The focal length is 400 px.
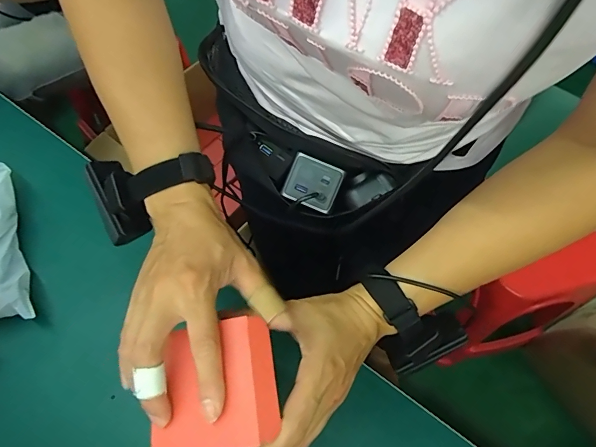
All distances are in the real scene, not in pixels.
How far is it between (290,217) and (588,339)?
90.7 centimetres

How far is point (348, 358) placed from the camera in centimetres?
30.4

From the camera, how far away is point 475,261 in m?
0.322

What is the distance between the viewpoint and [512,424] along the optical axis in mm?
1118

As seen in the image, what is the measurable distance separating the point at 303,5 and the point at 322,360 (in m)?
0.225

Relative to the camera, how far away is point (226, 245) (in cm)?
30.3

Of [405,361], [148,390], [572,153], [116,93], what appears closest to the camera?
[148,390]

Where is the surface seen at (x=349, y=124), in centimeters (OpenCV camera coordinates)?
(4.3, -8.4, 34.2)

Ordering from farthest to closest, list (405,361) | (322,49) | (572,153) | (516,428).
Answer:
(516,428)
(405,361)
(572,153)
(322,49)

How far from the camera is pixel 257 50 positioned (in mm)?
322

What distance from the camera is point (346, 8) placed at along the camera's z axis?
18.9 centimetres

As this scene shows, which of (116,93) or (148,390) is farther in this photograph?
(116,93)

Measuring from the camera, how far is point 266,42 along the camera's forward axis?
11.96 inches

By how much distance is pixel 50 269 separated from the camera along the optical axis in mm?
533

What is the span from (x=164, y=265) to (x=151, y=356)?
0.211 feet

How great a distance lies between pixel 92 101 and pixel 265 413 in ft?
4.858

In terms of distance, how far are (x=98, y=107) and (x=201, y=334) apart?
1.468m

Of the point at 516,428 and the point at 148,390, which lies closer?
the point at 148,390

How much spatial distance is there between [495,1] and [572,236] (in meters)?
0.219

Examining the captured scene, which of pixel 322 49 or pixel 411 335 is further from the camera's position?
pixel 411 335

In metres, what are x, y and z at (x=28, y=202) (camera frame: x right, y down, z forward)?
(-0.360, -0.028, 0.538)

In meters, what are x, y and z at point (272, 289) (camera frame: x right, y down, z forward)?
(-0.019, 0.049, 0.303)

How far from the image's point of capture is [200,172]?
0.324 meters
